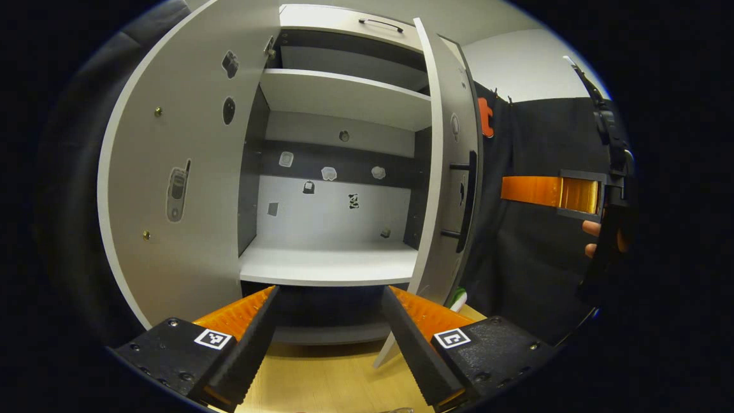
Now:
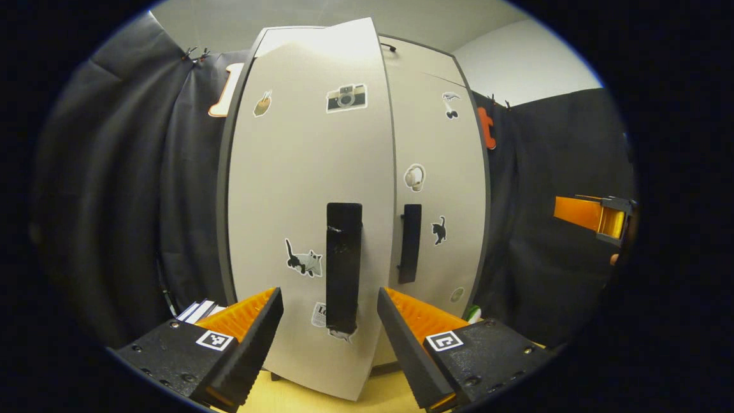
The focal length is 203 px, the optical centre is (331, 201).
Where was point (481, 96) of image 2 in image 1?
[483, 88]
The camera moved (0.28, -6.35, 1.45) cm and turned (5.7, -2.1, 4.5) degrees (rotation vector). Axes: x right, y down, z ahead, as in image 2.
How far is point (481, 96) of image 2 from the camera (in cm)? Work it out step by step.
In image 1: (483, 88)
Lens distortion: too large to triangulate
Depth by eye ≈ 78.0 cm
